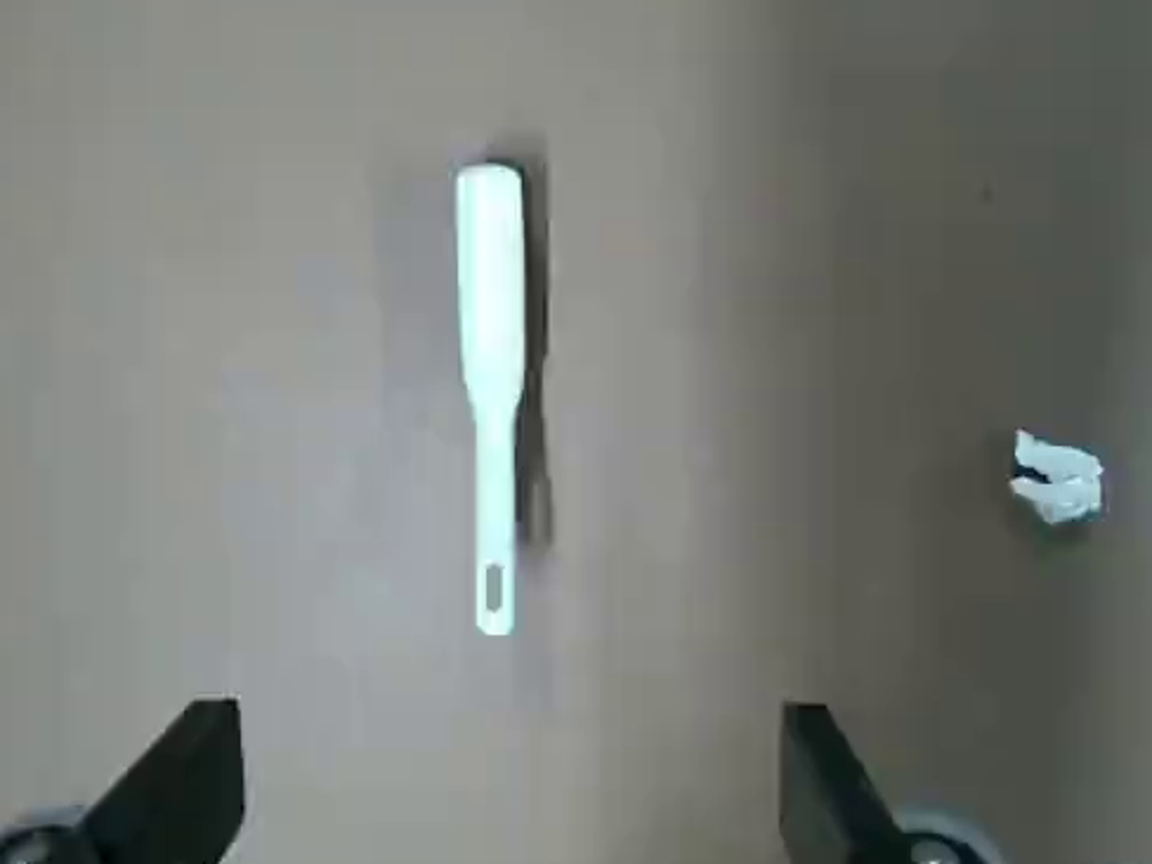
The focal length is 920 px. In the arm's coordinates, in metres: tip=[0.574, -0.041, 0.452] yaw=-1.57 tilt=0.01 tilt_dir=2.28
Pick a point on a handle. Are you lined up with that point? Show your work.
Handle: pixel (496, 437)
Spot straight below the gripper: (570, 407)
Offset right in the picture: about -0.046 m
Offset up in the picture: about -0.017 m
Picture right, in the arm's axes = (cos(yaw), sin(yaw)) = (cos(-1.57), sin(-1.57)) = (0.001, -1.000)
Picture up, in the arm's axes = (-sin(yaw), cos(yaw)) = (1.000, 0.001)
Move = offset right * picture right + offset up * picture up = -0.046 * (0.001, -1.000) + (-0.017) * (1.000, 0.001) = (-0.017, 0.046) m
Target = tip + move = (0.574, -0.041) + (-0.017, 0.046) = (0.557, 0.005) m
Distance to move = sqrt((-0.017)^2 + 0.046^2) = 0.049 m
Lined up (within 0.02 m)? 0.049 >= 0.02, so no
